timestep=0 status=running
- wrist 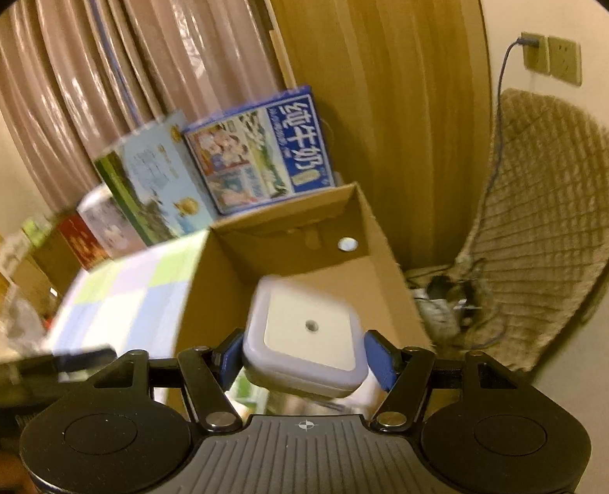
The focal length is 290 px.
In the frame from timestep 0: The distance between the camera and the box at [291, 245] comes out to 0.416 metres.
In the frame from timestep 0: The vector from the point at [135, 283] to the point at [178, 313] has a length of 0.196 metres.
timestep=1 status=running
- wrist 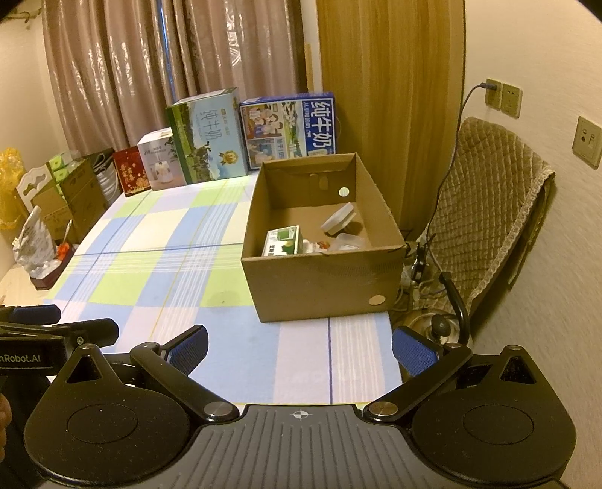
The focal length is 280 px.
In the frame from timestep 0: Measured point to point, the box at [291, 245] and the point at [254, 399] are 0.233 metres apart.
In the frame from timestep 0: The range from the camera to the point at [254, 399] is 0.227 metres.
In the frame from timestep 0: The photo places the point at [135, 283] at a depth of 0.571 metres.
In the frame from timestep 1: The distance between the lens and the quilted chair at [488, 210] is 0.645 metres.
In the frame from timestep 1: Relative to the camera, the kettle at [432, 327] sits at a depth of 0.519 metres.
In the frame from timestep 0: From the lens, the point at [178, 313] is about 0.463 metres away.
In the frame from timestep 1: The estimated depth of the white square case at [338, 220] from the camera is 0.534 metres.
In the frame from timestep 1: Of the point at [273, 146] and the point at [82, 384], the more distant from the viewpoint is the point at [273, 146].
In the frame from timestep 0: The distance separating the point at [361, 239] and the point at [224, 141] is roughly 0.346 metres.
